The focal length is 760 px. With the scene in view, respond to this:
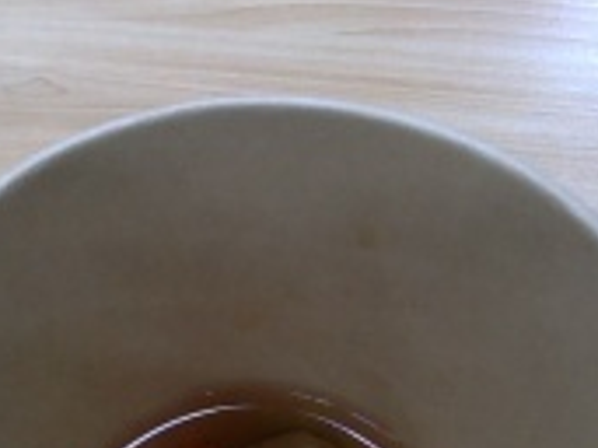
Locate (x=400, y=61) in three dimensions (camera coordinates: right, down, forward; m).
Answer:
(0.032, -0.053, 0.264)

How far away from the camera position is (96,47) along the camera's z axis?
0.27 meters

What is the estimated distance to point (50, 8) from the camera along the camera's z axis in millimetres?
287

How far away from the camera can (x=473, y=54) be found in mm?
268

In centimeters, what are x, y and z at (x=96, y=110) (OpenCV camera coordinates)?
(-6.4, -3.6, 23.7)

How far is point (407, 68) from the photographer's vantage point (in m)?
0.26

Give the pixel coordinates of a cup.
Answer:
[292,316]

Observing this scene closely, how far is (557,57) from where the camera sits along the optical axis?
26.8cm

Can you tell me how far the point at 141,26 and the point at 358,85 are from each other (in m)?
0.08

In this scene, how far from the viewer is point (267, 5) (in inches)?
11.47

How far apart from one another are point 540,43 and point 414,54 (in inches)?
1.70

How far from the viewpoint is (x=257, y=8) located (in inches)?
11.35

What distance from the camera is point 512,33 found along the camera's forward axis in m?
0.28
